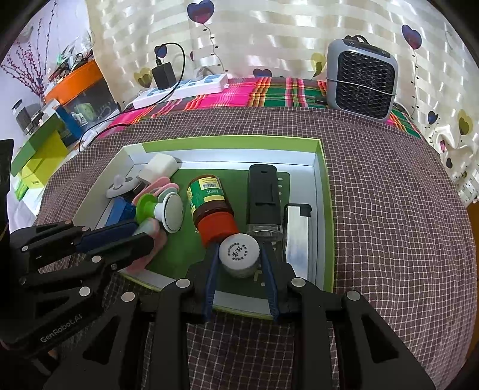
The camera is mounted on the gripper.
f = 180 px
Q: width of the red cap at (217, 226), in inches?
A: 1 in.
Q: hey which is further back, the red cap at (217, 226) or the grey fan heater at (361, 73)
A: The grey fan heater.
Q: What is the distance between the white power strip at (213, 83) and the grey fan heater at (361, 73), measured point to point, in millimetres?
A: 288 mm.
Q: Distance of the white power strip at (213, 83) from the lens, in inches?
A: 13 in.
